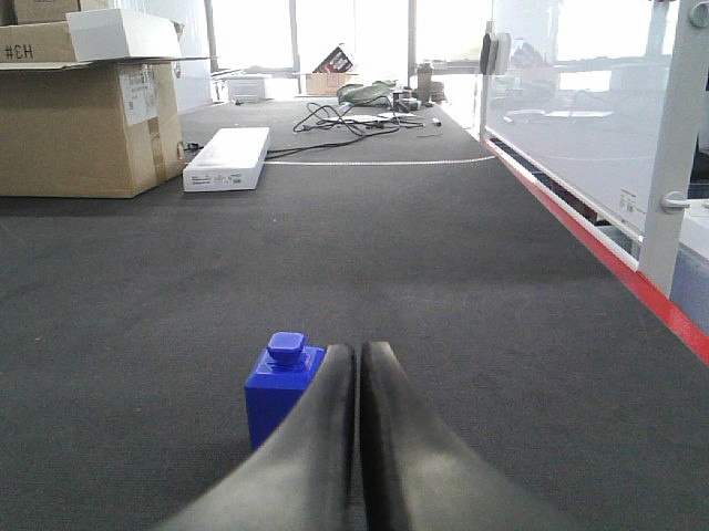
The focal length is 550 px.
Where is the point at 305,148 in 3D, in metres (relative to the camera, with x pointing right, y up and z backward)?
(-0.140, 0.275, -1.513)

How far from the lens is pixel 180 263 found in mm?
711

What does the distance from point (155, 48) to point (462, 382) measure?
0.860 m

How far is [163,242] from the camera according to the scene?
31.24 inches

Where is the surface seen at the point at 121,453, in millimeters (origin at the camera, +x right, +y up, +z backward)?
(-159, -139, -375)

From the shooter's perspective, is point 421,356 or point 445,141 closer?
point 421,356

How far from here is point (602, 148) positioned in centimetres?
81.5

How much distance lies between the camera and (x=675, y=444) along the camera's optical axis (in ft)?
1.214

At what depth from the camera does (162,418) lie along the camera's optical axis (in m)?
0.408

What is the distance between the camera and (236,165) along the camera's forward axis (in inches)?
43.01

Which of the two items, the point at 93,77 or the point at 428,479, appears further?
the point at 93,77

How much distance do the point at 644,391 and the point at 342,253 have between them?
1.320 feet

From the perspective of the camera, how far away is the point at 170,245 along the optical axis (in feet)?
2.568

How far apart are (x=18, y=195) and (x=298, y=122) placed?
4.013ft

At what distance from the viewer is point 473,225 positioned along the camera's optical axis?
0.840 m

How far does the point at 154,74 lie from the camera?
1.092 meters

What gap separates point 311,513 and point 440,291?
55.6 cm

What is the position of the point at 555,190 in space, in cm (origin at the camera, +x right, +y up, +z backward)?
(37.8, 10.9, -104.3)

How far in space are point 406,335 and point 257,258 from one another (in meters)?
0.279

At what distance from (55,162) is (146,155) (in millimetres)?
157

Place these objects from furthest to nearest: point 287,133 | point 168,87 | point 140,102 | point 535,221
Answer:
point 287,133 > point 168,87 > point 140,102 > point 535,221

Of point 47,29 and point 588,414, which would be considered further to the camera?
point 47,29

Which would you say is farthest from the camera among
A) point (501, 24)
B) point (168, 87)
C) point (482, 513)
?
point (501, 24)
